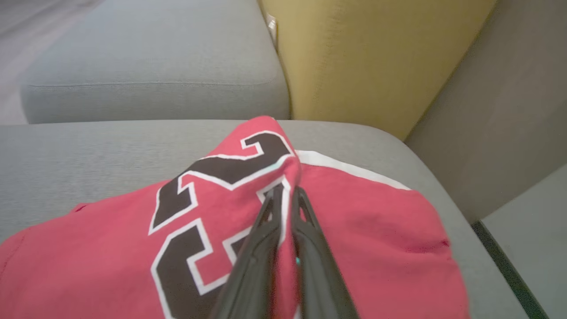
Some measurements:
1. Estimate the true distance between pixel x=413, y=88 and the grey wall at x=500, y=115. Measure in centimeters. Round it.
Approximately 16 cm
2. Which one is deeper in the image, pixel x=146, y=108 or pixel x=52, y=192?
Pixel x=146, y=108
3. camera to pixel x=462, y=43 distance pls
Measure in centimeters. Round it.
Approximately 38 cm
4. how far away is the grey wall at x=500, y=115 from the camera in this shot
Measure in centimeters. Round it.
Approximately 37 cm
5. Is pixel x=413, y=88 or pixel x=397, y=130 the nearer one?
Pixel x=413, y=88
